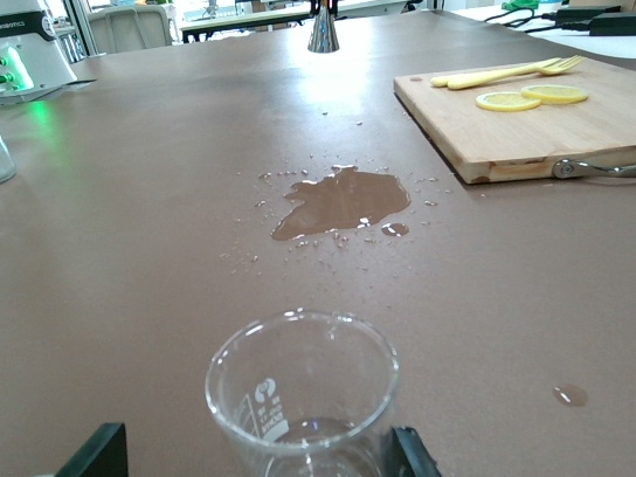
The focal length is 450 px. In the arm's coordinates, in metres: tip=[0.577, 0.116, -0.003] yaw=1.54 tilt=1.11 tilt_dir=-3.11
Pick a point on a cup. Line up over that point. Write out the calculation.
Cup: pixel (304, 426)
Going straight down, the gripper lands at: (267, 450)
Gap right in the picture ≈ 0.014 m
Gap up in the picture ≈ 0.010 m
Picture right, in the arm's axes = (cos(yaw), sin(yaw)) = (cos(1.54), sin(1.54)) = (0.031, 1.000)
Picture up, in the arm's axes = (-sin(yaw), cos(yaw)) = (-1.000, 0.031)
Move = gap right × picture right + gap up × picture up = 0.014 × (0.031, 1.000) + 0.010 × (-1.000, 0.031) = (-0.010, 0.014) m
Goal = tip + move = (0.577, 0.116) + (-0.010, 0.014) = (0.567, 0.130) m
Distance to move = √((-0.010)² + 0.014²) = 0.017 m
Lined up before the move (within 0.02 m)? 0.017 < 0.02, so yes
